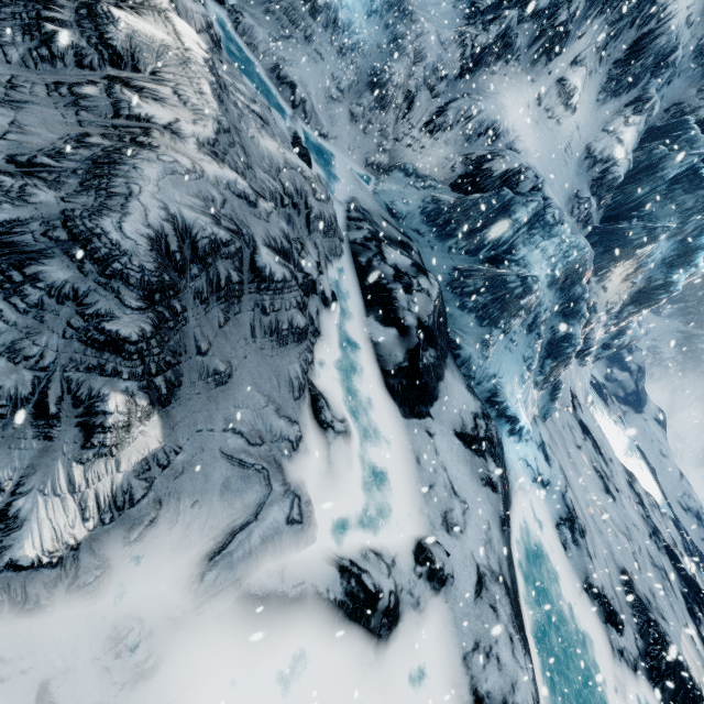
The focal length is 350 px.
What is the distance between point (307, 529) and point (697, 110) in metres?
38.5

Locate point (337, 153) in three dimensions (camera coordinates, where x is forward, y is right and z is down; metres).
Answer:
(13.52, -0.57, -7.62)

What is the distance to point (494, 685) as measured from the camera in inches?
254

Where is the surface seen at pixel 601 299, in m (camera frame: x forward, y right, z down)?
(26.44, 18.71, -3.92)

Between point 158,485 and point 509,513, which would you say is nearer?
point 158,485

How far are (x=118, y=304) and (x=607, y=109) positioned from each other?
32.1 metres

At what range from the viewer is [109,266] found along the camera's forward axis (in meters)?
3.55

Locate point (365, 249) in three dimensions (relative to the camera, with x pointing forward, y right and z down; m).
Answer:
(10.61, 0.41, -3.10)

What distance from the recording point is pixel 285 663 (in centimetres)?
454

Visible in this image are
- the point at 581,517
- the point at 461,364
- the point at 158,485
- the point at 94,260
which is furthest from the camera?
the point at 581,517

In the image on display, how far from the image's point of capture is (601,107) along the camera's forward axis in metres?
23.5

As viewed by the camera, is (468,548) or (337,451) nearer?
(337,451)

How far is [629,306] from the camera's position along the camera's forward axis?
27.9 meters

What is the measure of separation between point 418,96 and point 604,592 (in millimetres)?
20682

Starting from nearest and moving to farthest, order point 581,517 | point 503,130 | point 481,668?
point 481,668
point 581,517
point 503,130

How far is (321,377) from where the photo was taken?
7250 millimetres

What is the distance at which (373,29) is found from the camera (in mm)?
13750

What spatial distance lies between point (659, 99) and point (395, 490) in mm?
35534

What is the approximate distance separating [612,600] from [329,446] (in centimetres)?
1368

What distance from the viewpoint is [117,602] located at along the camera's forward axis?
3578 millimetres

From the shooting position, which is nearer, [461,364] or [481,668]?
[481,668]

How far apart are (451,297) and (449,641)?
10.3 metres

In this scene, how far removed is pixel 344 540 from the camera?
19.5 ft
